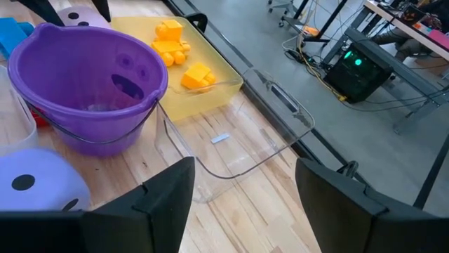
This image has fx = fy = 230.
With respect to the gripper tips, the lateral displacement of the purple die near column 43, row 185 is 7.5 in left.
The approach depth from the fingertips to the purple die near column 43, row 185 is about 3.7 in.
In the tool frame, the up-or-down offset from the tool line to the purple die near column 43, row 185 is 3.0 in down.
